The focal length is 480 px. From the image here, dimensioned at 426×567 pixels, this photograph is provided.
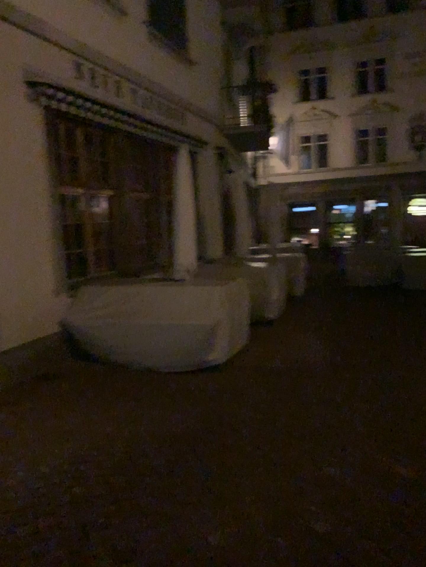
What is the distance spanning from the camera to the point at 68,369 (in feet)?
16.4

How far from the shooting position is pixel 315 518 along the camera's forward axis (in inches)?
102

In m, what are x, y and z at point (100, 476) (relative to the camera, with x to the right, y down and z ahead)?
(-0.69, 1.23, 2.94)

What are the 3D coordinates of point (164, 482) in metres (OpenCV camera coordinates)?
(-0.29, 1.24, 2.87)

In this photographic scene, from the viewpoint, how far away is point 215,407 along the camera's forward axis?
13.3ft

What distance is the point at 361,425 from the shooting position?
148 inches

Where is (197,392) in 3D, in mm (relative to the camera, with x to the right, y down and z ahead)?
(-135, 1067, 4418)

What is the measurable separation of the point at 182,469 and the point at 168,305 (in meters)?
2.16

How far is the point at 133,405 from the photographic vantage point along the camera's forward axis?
13.4ft

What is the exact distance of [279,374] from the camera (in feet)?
16.1

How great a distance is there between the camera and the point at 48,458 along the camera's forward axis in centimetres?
316

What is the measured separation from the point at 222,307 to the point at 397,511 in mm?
2546

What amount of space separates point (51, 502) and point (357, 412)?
8.26 feet

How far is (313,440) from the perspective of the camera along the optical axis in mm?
3480

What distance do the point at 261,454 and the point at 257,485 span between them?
384 mm

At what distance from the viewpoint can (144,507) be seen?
263 cm
